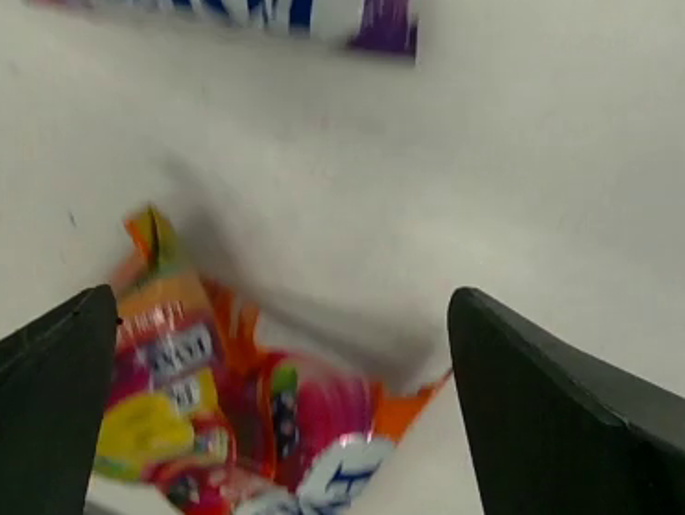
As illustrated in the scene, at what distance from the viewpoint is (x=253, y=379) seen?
25.8cm

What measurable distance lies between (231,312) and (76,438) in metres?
0.147

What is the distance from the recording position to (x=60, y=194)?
0.273m

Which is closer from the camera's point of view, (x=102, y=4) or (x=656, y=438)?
(x=656, y=438)

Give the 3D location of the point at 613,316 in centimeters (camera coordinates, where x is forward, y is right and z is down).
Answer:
(28.5, 10.3, 2.2)

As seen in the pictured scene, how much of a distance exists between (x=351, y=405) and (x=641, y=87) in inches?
5.76

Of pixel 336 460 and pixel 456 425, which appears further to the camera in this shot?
pixel 456 425

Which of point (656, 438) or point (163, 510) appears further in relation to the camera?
point (163, 510)

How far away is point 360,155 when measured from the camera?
263 millimetres

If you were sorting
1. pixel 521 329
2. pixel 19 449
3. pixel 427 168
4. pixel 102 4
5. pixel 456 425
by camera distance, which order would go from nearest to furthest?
1. pixel 19 449
2. pixel 521 329
3. pixel 102 4
4. pixel 427 168
5. pixel 456 425

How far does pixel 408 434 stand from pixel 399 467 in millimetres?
18

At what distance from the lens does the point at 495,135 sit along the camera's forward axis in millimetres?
259

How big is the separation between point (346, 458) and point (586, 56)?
159mm

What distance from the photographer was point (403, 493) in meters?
0.323

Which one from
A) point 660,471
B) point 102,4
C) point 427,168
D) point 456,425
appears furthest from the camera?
point 456,425

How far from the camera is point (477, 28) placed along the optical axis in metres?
0.244

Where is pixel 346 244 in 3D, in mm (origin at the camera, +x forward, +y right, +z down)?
(277, 1, -5)

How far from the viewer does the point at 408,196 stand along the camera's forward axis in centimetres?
26.9

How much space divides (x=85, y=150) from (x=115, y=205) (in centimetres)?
2.4

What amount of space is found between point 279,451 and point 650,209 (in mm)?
158

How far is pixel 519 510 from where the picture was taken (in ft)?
0.360

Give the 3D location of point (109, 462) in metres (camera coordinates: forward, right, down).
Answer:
(0.260, -0.084, 0.074)

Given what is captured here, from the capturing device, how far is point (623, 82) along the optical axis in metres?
0.250
